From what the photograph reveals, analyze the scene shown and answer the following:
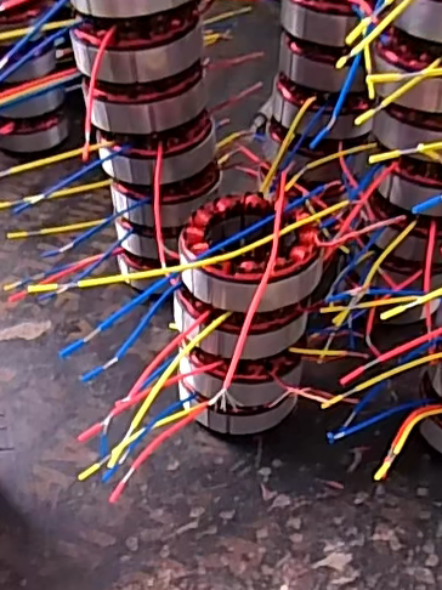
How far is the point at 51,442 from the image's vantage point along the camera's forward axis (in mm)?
480

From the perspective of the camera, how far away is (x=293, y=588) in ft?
1.310

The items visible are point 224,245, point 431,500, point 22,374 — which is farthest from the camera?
point 22,374

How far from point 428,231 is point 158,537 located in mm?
278

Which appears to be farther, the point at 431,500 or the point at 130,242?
the point at 130,242

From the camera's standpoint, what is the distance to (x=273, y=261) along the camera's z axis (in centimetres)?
39.1

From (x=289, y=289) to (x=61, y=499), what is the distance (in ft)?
0.680

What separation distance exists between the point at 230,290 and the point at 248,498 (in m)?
0.142

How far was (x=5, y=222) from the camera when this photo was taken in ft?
2.236

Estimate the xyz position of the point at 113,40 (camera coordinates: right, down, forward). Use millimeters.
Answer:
(-68, -159, 446)

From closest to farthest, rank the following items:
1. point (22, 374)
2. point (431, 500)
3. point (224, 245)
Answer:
point (224, 245), point (431, 500), point (22, 374)

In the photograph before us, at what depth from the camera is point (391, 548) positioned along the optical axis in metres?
0.419

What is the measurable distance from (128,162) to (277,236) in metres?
0.150

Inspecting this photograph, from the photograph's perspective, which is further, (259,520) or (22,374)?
(22,374)

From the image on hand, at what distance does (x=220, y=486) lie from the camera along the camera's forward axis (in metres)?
0.452

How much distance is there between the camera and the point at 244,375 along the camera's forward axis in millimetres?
437

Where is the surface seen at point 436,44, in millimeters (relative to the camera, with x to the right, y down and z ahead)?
(126, -146, 416)

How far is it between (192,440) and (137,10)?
28.6cm

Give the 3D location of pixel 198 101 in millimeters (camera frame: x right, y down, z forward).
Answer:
(-16, -139, 510)

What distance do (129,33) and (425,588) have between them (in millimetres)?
390

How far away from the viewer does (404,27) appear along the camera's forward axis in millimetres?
415

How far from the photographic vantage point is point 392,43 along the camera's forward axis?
0.431 metres
